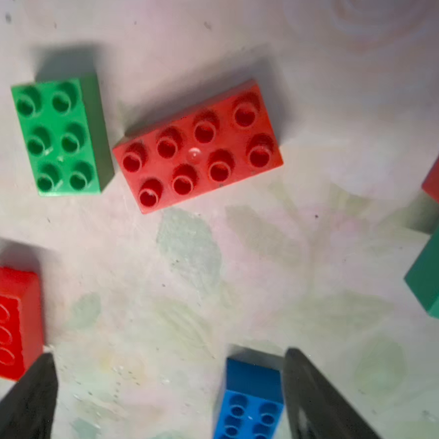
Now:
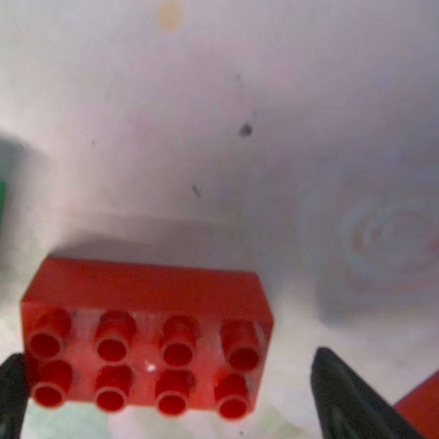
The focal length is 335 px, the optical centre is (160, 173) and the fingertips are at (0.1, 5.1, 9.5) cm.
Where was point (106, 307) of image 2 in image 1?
[159, 128]
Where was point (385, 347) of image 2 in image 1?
[407, 94]
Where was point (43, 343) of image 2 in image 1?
[130, 162]
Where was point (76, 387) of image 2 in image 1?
[163, 190]
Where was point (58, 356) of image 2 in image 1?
[142, 169]
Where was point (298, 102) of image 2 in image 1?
out of view
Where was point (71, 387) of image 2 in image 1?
[161, 192]
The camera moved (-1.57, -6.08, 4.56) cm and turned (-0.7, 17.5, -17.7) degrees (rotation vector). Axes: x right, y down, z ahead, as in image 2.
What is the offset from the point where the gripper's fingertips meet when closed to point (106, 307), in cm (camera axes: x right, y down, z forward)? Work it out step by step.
In image 1: (159, 128)
Lens distortion: small
Without the rotation = (159, 128) rotated by (0.7, -17.5, 17.7) degrees = (70, 108)
Disparity in y = 108 − 307 = -199 px
Pixels from centre = 108 − 173 = -65 px
Depth = (focal length × move down − pixels from centre × move ahead) ÷ disparity = (335 × (-6.08) − (-65) × 4.56) ÷ (-199) = (-2036.8 − (-296.4)) ÷ (-199) = -1740.4 ÷ (-199) = 8.7 cm
Right of the camera ≈ -1.4 cm
Down from the camera ≈ 3.3 cm
Offset = (right, down, depth) − fingertips = (-1.4, 3.3, 8.7) − (0.1, 5.1, 9.5) = (-1.5, -1.8, -0.8) cm
Between the fingers? no
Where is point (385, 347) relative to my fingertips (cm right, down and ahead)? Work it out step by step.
In image 1: (407, 94)
Lens distortion: small, but non-square pixels can throw off triangulation
Depth ≈ 11.1 cm
Right of the camera ≈ 7.4 cm
Down from the camera ≈ 5.4 cm
Offset = (right, down, depth) − fingertips = (7.4, 5.4, 11.1) − (0.1, 5.1, 9.5) = (7.3, 0.3, 1.6) cm
Between the fingers? no
